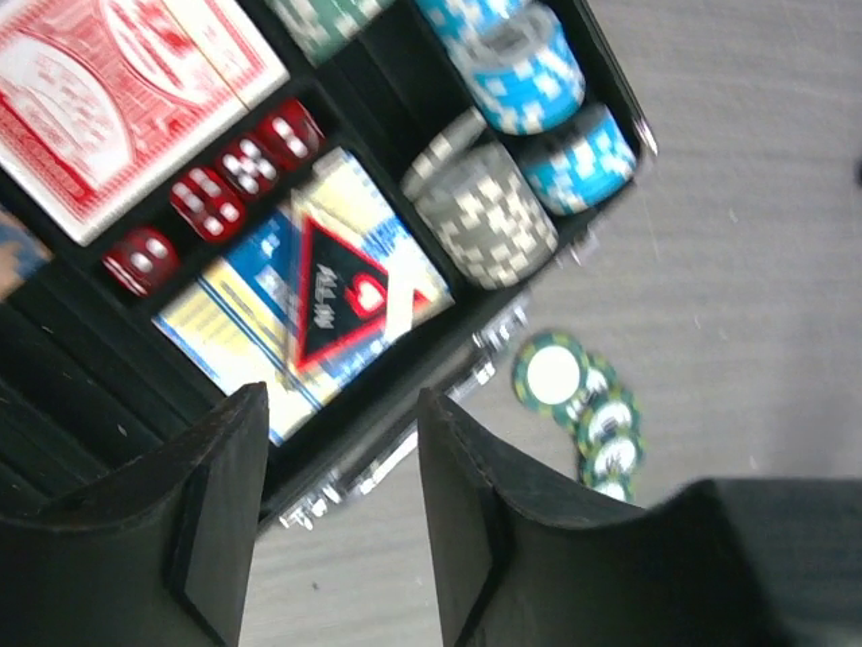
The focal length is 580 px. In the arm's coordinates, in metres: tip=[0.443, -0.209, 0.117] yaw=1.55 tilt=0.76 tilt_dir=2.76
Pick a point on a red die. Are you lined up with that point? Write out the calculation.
Red die: at (142, 262)
Spot straight below the gripper: (286, 348)
Error right in the picture ≈ -0.047 m
Error up in the picture ≈ 0.031 m
Picture right, in the arm's axes = (cos(yaw), sin(yaw)) = (cos(1.55), sin(1.55)) = (0.021, 1.000)
Picture up, in the arm's axes = (-sin(yaw), cos(yaw)) = (-1.000, 0.021)
Move = error right × picture right + error up × picture up = -0.047 × (0.021, 1.000) + 0.031 × (-1.000, 0.021) = (-0.032, -0.046) m
New position = tip + move = (0.443, -0.209) + (-0.032, -0.046) = (0.411, -0.255) m
Length of the move = √((-0.032)² + (-0.046)²) = 0.056 m
Lined up (within 0.02 m)? 0.056 ≥ 0.02, so no
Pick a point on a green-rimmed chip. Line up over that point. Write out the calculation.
Green-rimmed chip: at (550, 371)
Spot straight below the gripper: (286, 348)
Error right in the picture ≈ 0.136 m
Error up in the picture ≈ -0.027 m
Picture right, in the arm's axes = (cos(yaw), sin(yaw)) = (cos(1.55), sin(1.55)) = (0.021, 1.000)
Picture up, in the arm's axes = (-sin(yaw), cos(yaw)) = (-1.000, 0.021)
Move = error right × picture right + error up × picture up = 0.136 × (0.021, 1.000) + (-0.027) × (-1.000, 0.021) = (0.030, 0.135) m
New position = tip + move = (0.443, -0.209) + (0.030, 0.135) = (0.473, -0.074) m
Length of the move = √(0.030² + 0.135²) = 0.138 m
Lined up to begin with (within 0.02 m)? 0.138 ≥ 0.02, so no
